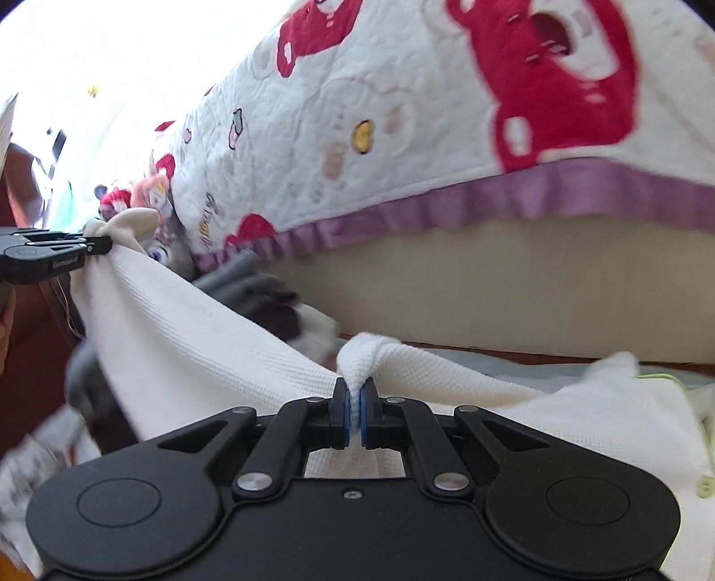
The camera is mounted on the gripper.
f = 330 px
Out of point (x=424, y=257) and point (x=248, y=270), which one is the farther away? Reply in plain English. My answer is point (x=248, y=270).
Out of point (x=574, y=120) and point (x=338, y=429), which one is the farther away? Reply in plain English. My answer is point (x=574, y=120).
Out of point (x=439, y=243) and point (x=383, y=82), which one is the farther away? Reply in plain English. My answer is point (x=439, y=243).
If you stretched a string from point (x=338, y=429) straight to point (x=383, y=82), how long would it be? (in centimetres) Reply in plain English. The distance is about 33.5 cm.
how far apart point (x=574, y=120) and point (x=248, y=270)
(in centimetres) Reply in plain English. I'd say 47.1 cm.
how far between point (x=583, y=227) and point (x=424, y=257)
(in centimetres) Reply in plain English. 18.8 cm
